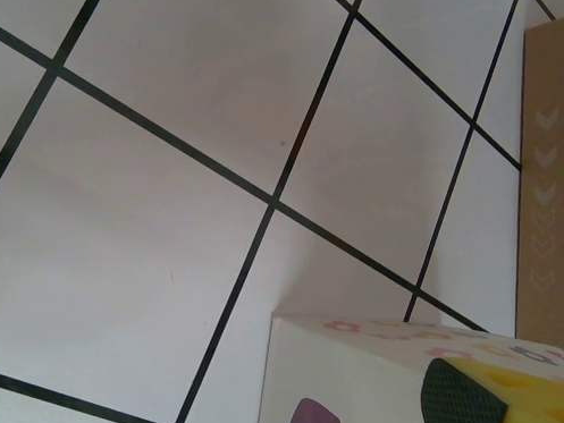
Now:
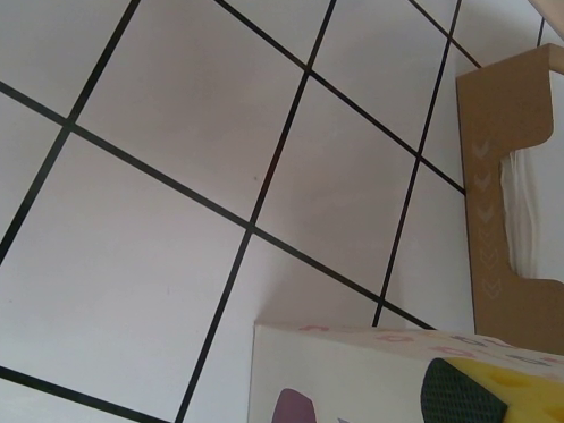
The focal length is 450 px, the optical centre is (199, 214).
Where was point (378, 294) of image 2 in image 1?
[413, 282]
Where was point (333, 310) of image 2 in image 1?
[362, 300]
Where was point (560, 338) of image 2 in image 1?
out of view
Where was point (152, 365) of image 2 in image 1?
[150, 362]
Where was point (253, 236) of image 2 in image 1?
[276, 212]
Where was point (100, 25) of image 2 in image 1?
out of view
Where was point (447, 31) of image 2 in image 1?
out of view
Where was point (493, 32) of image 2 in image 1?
out of view
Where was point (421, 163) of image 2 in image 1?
[475, 132]
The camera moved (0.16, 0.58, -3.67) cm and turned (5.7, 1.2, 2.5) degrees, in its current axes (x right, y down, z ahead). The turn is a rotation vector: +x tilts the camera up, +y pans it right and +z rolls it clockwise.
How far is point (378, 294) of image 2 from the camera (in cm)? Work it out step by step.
In image 1: (413, 282)
Lens distortion: small
With the camera's turn undone = (413, 282) rotated by (-5.7, -1.2, -2.5) degrees = (409, 318)
Parallax in x = 409 - 378 = 31 px
Pixels from centre = 409 - 199 = 210 px
Depth = (focal length × move right - pixels from centre × move ahead) / parallax = (450 × 0.16 - 210 × (-3.67)) / 31 = (72 - (-770.7)) / 31 = 842.7 / 31 = 27.2 cm
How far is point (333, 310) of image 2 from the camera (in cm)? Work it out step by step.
In image 1: (362, 300)
Lens distortion: small
With the camera's turn undone = (362, 300) rotated by (-5.7, -1.2, -2.5) degrees = (360, 339)
Parallax in y = 339 - 310 = 29 px
Pixels from centre = 339 - 214 = 125 px
Depth = (focal length × move down - pixels from centre × move ahead) / parallax = (450 × 0.58 - 125 × (-3.67)) / 29 = (261 - (-458.75)) / 29 = 719.75 / 29 = 24.8 cm
